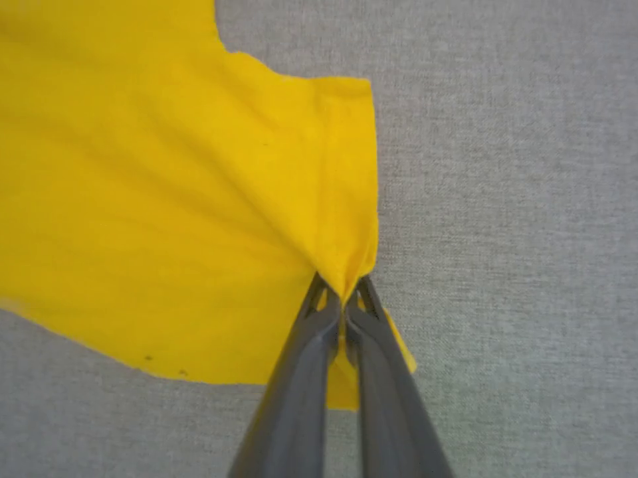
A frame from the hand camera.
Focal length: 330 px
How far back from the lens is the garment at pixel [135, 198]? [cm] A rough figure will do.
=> approx. 13 cm
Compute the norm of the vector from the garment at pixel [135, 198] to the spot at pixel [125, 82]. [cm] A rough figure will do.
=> approx. 5 cm
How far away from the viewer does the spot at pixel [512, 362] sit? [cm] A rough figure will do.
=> approx. 12 cm
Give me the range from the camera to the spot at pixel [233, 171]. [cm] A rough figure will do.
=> approx. 12 cm
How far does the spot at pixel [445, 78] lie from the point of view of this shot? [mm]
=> approx. 128 mm
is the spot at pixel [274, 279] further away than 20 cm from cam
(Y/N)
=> N
